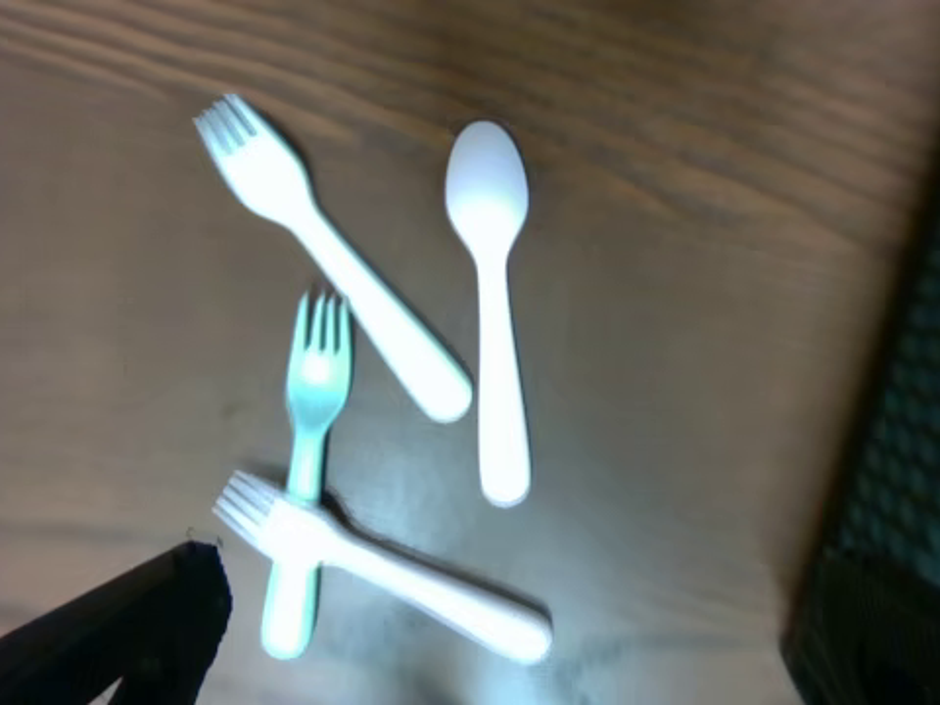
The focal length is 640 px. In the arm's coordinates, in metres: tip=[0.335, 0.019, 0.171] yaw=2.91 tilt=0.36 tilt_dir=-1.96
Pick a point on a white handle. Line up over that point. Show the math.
White handle: pixel (433, 378)
Spot straight below the gripper: (486, 390)
Gap right in the image ≈ -0.023 m
Gap up in the image ≈ 0.005 m
Image right, in the arm's axes = (cos(yaw), sin(yaw)) = (cos(2.91), sin(2.91)) = (-0.973, 0.230)
Image up, in the arm's axes = (-sin(yaw), cos(yaw)) = (-0.230, -0.973)
Move = gap right * image right + gap up * image up = -0.023 * (-0.973, 0.230) + 0.005 * (-0.230, -0.973) = (0.021, -0.010) m
Target = tip + move = (0.335, 0.019) + (0.021, -0.010) = (0.356, 0.009) m
Distance to move = sqrt(0.021^2 + (-0.010)^2) = 0.023 m
Lined up before moving (within 0.02 m)? 0.023 >= 0.02, so no
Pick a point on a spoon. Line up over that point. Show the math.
Spoon: pixel (484, 187)
Spot straight below the gripper: (486, 390)
Gap right in the image ≈ -0.002 m
Gap up in the image ≈ 0.085 m
Image right, in the arm's axes = (cos(yaw), sin(yaw)) = (cos(2.91), sin(2.91)) = (-0.973, 0.230)
Image up, in the arm's axes = (-sin(yaw), cos(yaw)) = (-0.230, -0.973)
Move = gap right * image right + gap up * image up = -0.002 * (-0.973, 0.230) + 0.085 * (-0.230, -0.973) = (-0.018, -0.083) m
Target = tip + move = (0.335, 0.019) + (-0.018, -0.083) = (0.317, -0.064) m
Distance to move = sqrt((-0.018)^2 + (-0.083)^2) = 0.085 m
Lined up before moving (within 0.02 m)? 0.085 >= 0.02, so no
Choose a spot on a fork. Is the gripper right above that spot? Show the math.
Fork: pixel (259, 163)
Spot straight below the gripper: (486, 390)
Gap right in the image ≈ -0.093 m
Gap up in the image ≈ 0.094 m
Image right, in the arm's axes = (cos(yaw), sin(yaw)) = (cos(2.91), sin(2.91)) = (-0.973, 0.230)
Image up, in the arm's axes = (-sin(yaw), cos(yaw)) = (-0.230, -0.973)
Move = gap right * image right + gap up * image up = -0.093 * (-0.973, 0.230) + 0.094 * (-0.230, -0.973) = (0.069, -0.113) m
Target = tip + move = (0.335, 0.019) + (0.069, -0.113) = (0.404, -0.094) m
Distance to move = sqrt(0.069^2 + (-0.113)^2) = 0.132 m
Lined up (within 0.02 m)? 0.132 >= 0.02, so no
